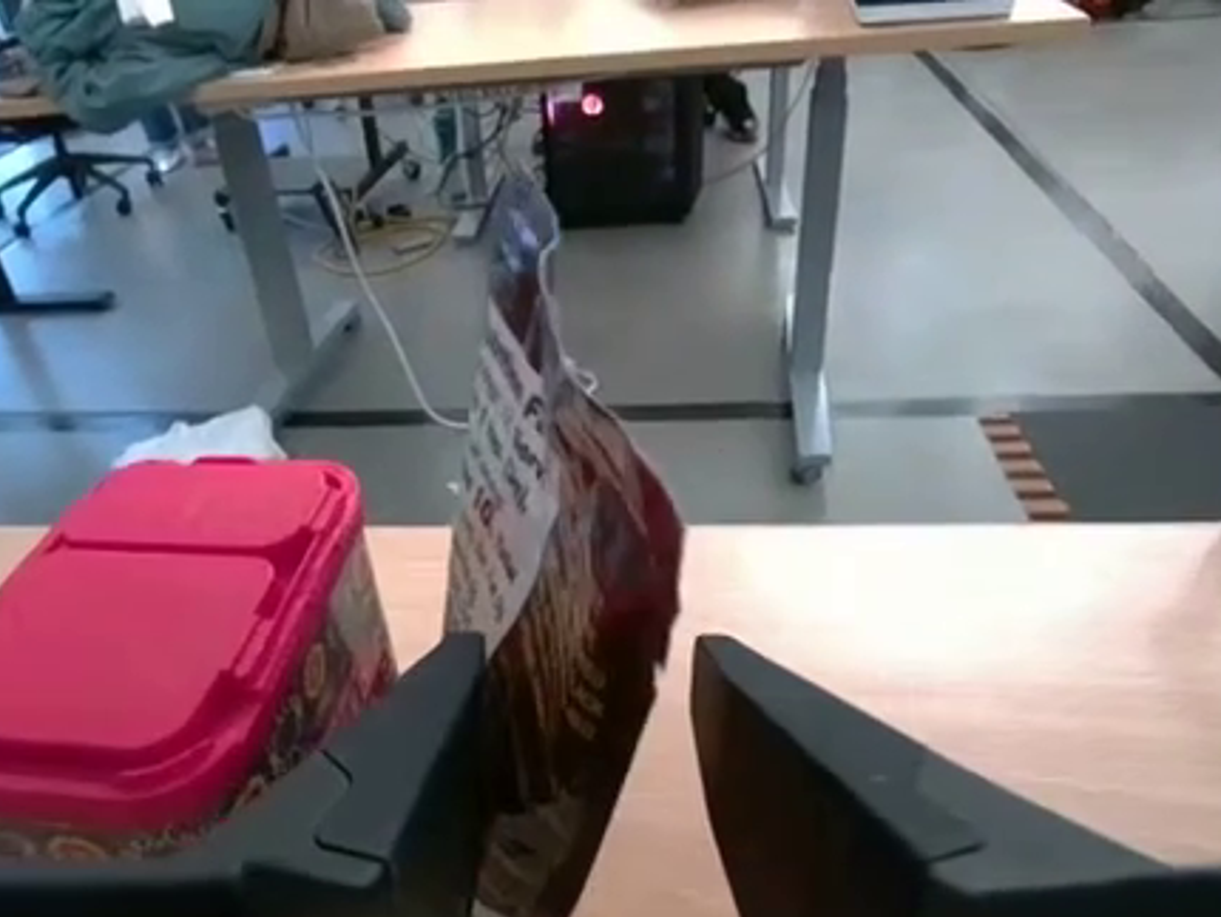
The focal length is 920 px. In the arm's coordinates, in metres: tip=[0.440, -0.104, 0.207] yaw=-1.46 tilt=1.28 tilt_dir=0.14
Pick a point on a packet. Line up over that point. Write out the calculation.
Packet: at (560, 569)
Where the gripper would land: (598, 670)
Gap right in the image ~ -0.003 m
Gap up in the image ~ 0.000 m
Image right, in the arm's axes = (cos(yaw), sin(yaw)) = (cos(-1.46), sin(-1.46)) = (0.111, -0.994)
Image up, in the arm's axes = (-sin(yaw), cos(yaw)) = (0.994, 0.111)
Move = gap right * image right + gap up * image up = -0.003 * (0.111, -0.994) + 0.000 * (0.994, 0.111) = (0.000, 0.003) m
Goal = tip + move = (0.440, -0.104) + (0.000, 0.003) = (0.440, -0.101) m
Distance to move = sqrt(0.000**2 + 0.003**2) = 0.003 m
Already lined up (within 0.02 m)? 0.003 < 0.02, so yes
